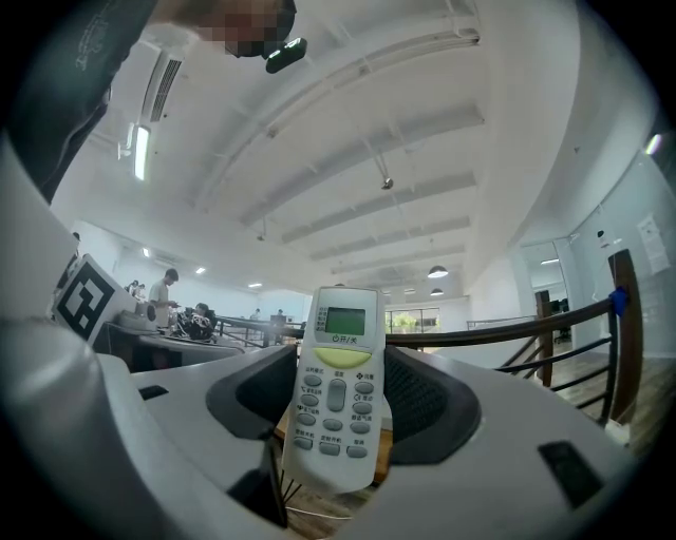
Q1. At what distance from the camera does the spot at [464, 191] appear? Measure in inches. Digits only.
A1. 110.8

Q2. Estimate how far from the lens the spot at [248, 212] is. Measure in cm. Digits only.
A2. 378.7

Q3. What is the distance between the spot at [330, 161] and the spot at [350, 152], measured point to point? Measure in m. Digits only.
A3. 0.402

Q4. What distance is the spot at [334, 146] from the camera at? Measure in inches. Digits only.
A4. 88.4

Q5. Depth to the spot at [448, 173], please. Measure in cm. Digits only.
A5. 254.6

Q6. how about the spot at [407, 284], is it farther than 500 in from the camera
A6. nope

